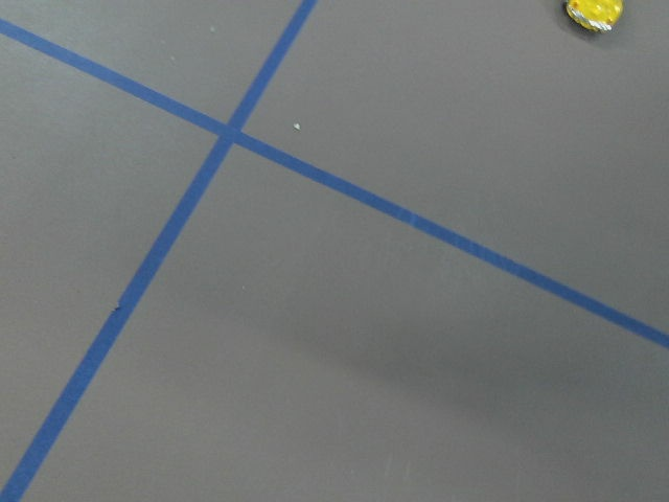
Prompt: Can you estimate how far pixel 533,117 is from pixel 79,23?
A. 14 in
B. 21 in
Response: A. 14 in

Prompt: Can you estimate how far pixel 550,301 is from pixel 603,471?
A. 4 in
B. 8 in
Response: A. 4 in

Prompt: Can you estimate how far pixel 87,365 is from pixel 279,284?
A. 8 in
B. 5 in
Response: B. 5 in

